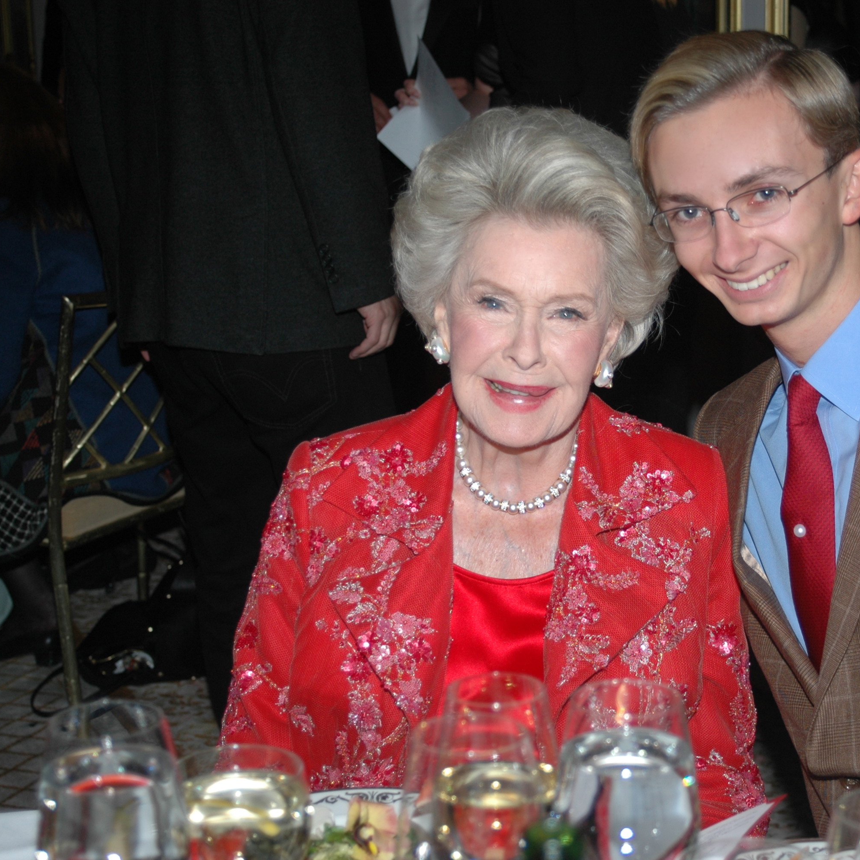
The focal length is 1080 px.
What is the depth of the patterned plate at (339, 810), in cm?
108.7
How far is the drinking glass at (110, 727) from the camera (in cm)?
89.0
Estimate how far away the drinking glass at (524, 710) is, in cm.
89.8
